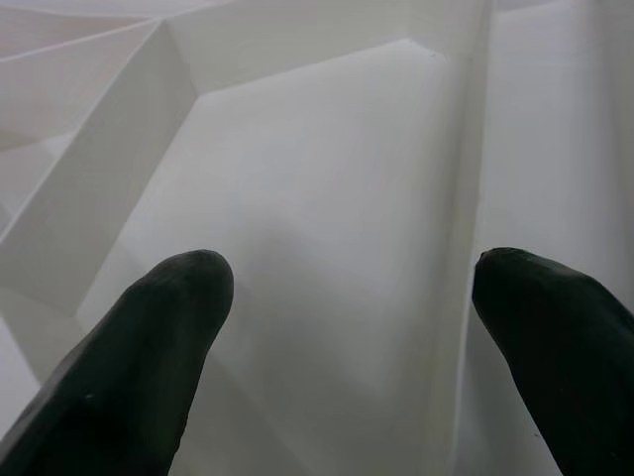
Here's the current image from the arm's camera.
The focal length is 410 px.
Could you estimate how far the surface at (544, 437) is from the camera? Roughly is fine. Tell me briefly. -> Estimated at 7cm.
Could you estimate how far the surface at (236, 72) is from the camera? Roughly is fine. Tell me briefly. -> Estimated at 20cm.
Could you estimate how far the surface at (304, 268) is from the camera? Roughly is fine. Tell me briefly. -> Estimated at 13cm.
